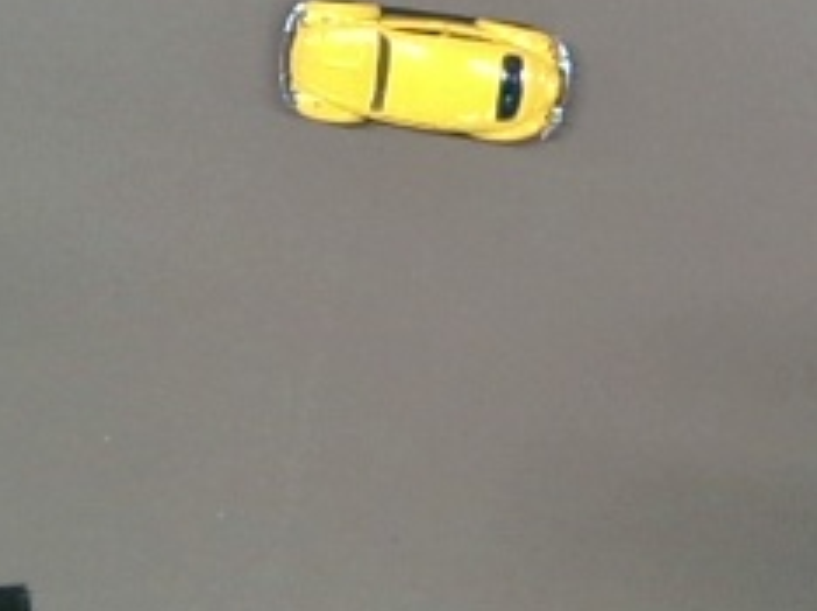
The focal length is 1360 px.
In real life, the car is about 11 centimetres long.
A gripper closing on the car needs an opening of about 4 centimetres.
The depth of the car is 51 centimetres.
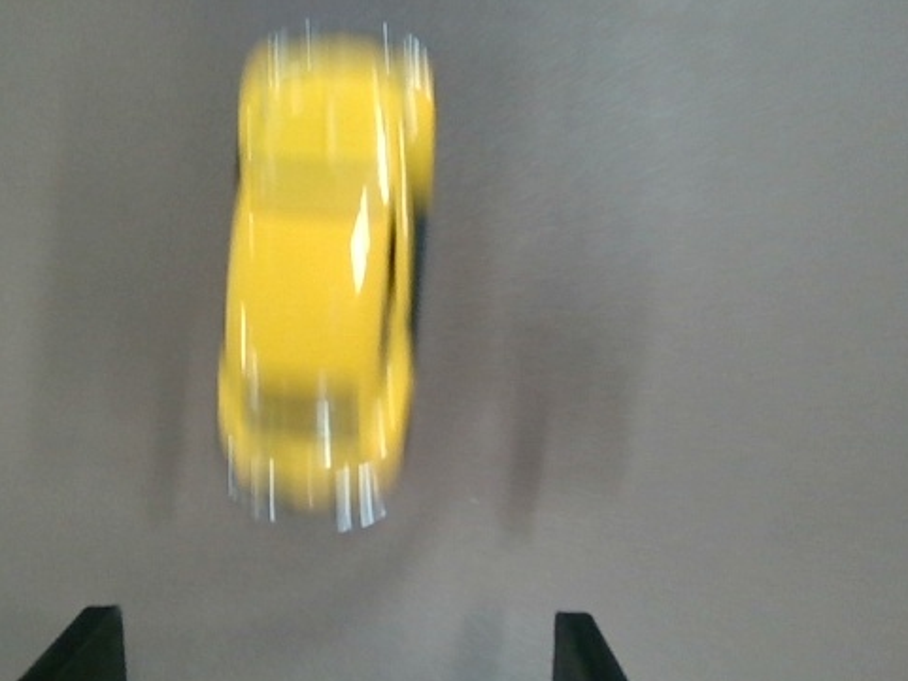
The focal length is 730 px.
The depth of the car is 14 centimetres.
